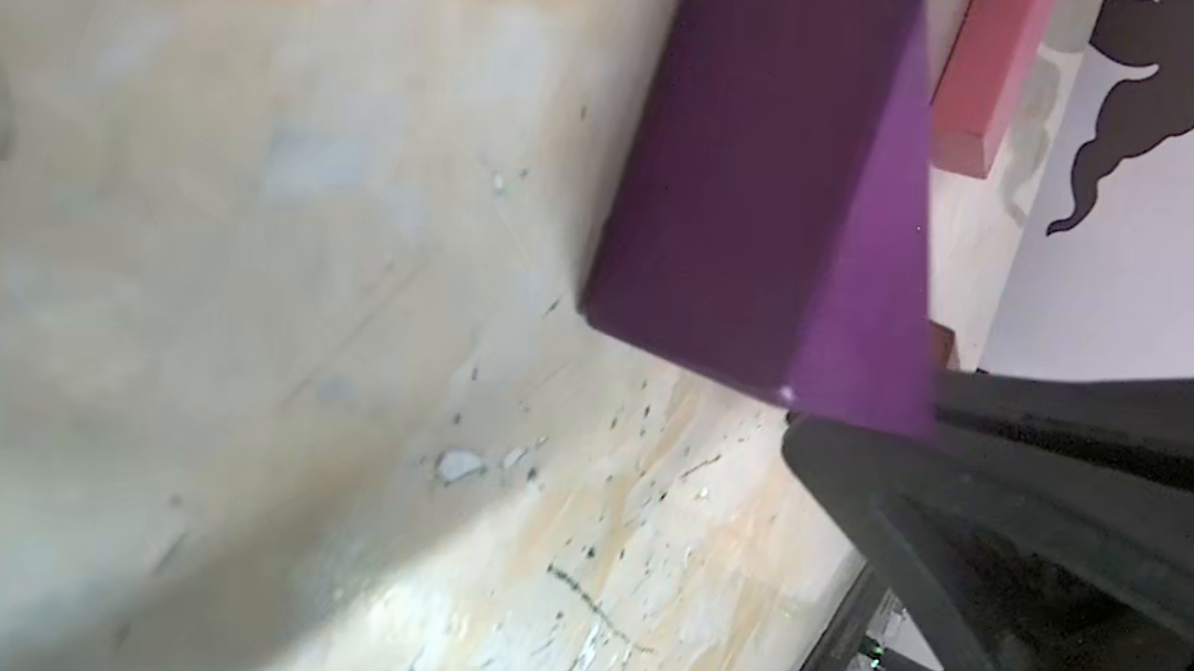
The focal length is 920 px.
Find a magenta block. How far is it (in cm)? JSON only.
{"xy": [760, 271], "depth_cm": 9.4}
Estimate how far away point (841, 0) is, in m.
0.092
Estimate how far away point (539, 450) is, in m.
0.116
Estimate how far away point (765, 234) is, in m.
0.094
